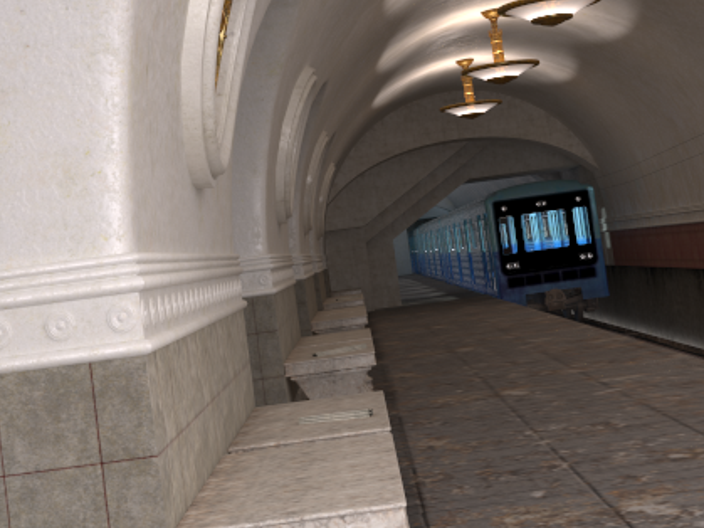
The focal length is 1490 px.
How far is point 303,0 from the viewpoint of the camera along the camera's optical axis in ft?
29.9

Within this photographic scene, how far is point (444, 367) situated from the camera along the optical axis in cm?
1412

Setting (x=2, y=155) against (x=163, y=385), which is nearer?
(x=2, y=155)

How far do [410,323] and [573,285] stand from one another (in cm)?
719

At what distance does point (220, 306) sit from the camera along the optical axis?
19.8 ft

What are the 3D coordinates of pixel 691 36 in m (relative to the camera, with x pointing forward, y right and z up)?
(17.21, 3.96, 2.65)

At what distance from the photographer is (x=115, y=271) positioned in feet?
12.5

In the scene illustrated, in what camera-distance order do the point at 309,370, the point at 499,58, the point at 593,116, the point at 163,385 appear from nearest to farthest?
the point at 163,385 → the point at 309,370 → the point at 499,58 → the point at 593,116

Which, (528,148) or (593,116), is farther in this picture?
(528,148)

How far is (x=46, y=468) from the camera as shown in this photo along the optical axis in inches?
151

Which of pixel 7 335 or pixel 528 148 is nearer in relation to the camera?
pixel 7 335

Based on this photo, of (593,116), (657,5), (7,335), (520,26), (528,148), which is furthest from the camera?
(528,148)

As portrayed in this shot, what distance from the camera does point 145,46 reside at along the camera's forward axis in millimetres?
4089

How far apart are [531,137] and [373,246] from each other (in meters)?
4.39

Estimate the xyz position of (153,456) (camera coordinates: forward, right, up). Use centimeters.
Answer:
(383, -50, -49)

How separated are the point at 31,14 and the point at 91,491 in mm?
1226

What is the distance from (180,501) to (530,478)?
10.8 ft

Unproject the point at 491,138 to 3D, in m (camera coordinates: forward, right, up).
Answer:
(28.83, 2.71, 2.43)

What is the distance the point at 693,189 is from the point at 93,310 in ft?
61.3

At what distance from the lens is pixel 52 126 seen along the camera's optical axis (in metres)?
3.83

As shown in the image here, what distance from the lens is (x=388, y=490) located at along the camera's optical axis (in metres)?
4.13

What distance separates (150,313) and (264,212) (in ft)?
19.3

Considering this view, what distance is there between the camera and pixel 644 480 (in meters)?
6.69
